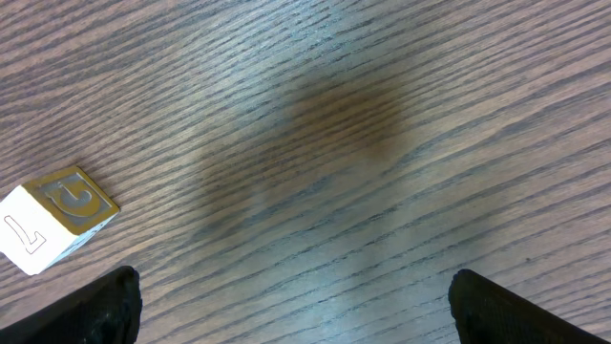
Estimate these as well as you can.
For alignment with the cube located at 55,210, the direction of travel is left.
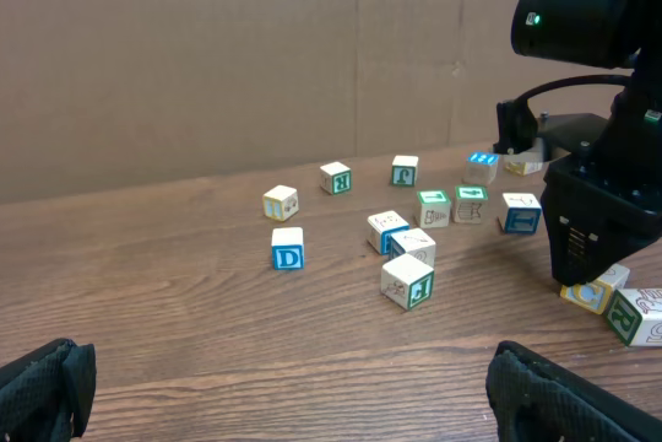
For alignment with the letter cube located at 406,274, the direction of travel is right.
